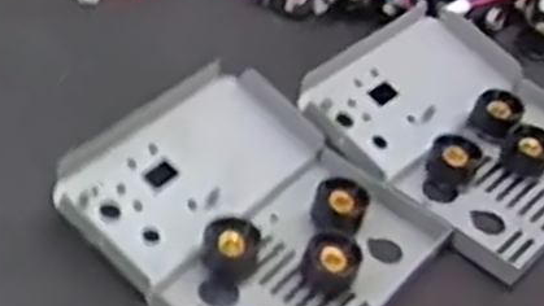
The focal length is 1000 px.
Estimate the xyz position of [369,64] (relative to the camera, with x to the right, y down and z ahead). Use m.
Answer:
(0.063, -0.058, 0.658)

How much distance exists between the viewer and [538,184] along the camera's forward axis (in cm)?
62.6

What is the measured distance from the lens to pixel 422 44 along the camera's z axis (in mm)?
692

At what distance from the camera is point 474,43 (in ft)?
2.328

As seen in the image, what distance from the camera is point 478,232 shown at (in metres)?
0.603

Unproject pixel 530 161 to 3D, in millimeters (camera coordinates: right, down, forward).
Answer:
(160, 5, 630)

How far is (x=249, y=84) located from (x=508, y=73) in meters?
0.202

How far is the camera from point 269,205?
57.2 cm

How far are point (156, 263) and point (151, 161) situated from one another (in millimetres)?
64

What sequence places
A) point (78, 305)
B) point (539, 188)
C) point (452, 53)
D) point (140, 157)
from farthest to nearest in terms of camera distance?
point (452, 53), point (539, 188), point (140, 157), point (78, 305)

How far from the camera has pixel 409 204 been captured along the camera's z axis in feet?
1.927

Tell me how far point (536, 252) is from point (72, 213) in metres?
0.272

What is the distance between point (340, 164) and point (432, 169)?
0.059 meters

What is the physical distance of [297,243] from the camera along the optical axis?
21.97 inches

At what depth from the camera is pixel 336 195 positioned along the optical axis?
566mm

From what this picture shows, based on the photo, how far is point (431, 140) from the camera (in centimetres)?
62.6

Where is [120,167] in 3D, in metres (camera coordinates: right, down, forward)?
(-0.082, 0.008, 0.537)

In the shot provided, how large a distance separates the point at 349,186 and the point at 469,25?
0.196 metres

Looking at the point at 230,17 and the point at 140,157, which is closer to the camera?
the point at 140,157

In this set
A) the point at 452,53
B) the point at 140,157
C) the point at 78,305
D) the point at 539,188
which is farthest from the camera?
the point at 452,53

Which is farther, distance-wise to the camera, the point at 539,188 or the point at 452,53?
the point at 452,53

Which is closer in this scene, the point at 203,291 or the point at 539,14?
the point at 203,291

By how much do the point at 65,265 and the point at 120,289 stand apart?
34 mm
